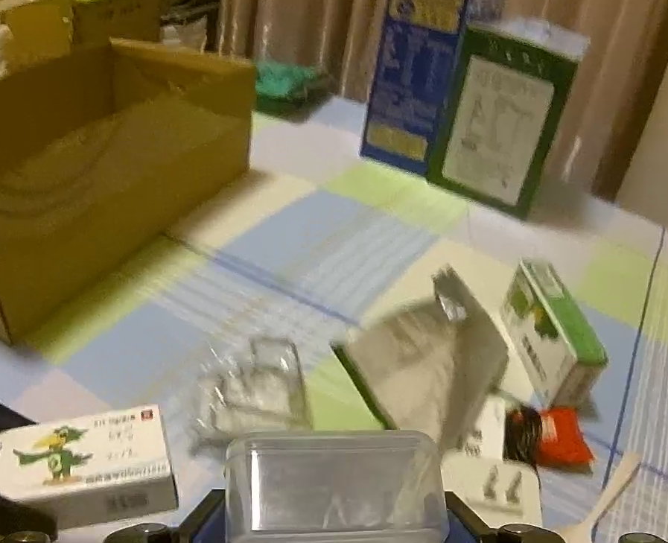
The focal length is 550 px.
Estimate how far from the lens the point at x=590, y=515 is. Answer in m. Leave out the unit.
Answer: 0.312
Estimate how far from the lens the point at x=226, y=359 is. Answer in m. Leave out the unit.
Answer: 0.388
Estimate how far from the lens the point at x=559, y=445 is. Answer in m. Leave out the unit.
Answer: 0.342
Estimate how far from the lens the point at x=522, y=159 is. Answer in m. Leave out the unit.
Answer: 0.588
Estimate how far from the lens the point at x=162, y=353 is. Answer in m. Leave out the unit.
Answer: 0.384
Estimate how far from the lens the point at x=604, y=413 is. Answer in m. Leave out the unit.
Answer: 0.395
